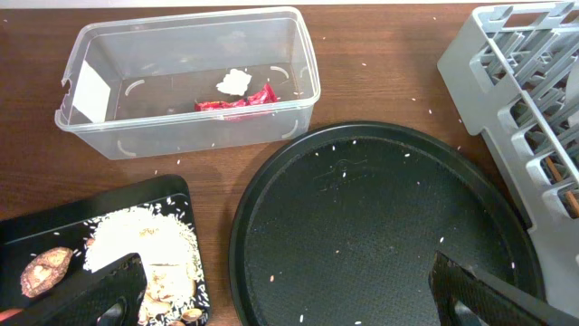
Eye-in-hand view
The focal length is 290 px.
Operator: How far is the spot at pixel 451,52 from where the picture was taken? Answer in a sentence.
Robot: The spot at pixel 451,52 appears at a camera distance of 481 mm.
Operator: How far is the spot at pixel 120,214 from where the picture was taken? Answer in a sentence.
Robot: The spot at pixel 120,214 appears at a camera distance of 378 mm.
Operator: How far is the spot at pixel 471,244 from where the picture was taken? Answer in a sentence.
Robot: The spot at pixel 471,244 appears at a camera distance of 368 mm.
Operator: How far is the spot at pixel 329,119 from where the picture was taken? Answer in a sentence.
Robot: The spot at pixel 329,119 appears at a camera distance of 461 mm.
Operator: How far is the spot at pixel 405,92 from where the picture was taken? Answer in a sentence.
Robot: The spot at pixel 405,92 appears at a camera distance of 490 mm.
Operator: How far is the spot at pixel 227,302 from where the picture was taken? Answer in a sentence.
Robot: The spot at pixel 227,302 appears at a camera distance of 337 mm.
